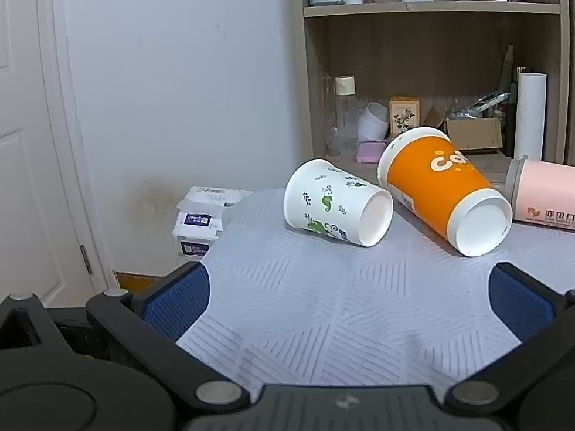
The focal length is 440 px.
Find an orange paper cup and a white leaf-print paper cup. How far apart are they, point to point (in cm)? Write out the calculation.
Orange paper cup: at (442, 190), depth ≈ 37.3 cm
White leaf-print paper cup: at (336, 202), depth ≈ 37.6 cm
Offset in the image plane ≈ 9.2 cm
Depth offset = 37.6 − 37.3 = 0.3 cm
Distance = √(offset in the image plane² + depth offset²) = √(9.2² + 0.3²) = 9.2 cm
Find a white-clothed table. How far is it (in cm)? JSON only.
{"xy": [339, 318], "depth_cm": 29.4}
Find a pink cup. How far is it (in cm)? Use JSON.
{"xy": [565, 198], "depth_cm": 37.3}
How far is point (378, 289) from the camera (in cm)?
32.6
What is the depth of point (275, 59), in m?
1.106
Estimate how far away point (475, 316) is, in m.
0.288
